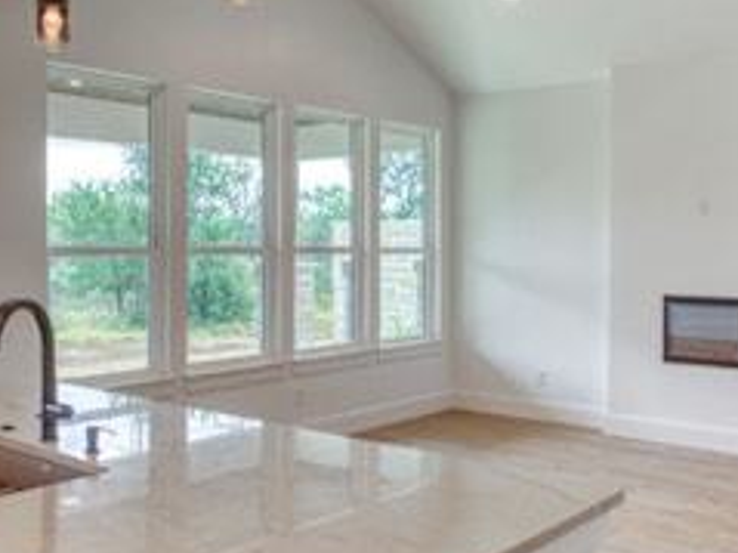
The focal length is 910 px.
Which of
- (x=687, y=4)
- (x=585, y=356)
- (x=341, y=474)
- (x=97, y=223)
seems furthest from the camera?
(x=585, y=356)

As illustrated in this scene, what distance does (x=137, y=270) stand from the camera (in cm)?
525

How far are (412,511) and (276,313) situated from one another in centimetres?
444

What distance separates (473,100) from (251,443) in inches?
233

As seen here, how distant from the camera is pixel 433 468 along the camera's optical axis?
6.81ft

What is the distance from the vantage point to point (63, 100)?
4.81 meters

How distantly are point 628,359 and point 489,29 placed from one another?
102 inches

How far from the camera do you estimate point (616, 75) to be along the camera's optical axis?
22.6ft

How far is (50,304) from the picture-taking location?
186 inches

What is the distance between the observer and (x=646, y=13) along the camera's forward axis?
20.4 feet

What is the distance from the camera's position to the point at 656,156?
6.76 metres

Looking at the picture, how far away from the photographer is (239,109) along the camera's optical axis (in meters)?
5.92

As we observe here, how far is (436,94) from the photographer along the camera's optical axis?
24.8 feet

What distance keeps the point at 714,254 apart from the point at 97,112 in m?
4.22

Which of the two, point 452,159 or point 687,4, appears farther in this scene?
point 452,159

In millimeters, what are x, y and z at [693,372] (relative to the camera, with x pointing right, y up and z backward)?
(2183, -654, -6688)

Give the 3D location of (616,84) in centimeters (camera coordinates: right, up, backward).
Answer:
(174, 139, -689)

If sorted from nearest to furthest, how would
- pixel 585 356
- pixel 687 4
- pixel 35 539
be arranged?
pixel 35 539
pixel 687 4
pixel 585 356

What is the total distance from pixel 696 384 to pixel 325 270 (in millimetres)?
2662

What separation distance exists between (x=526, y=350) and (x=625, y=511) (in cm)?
259

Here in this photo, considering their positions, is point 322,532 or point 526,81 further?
point 526,81

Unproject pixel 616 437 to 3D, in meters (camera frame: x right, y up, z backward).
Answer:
(1.72, -1.15, -6.90)

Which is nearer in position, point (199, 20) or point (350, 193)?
point (199, 20)
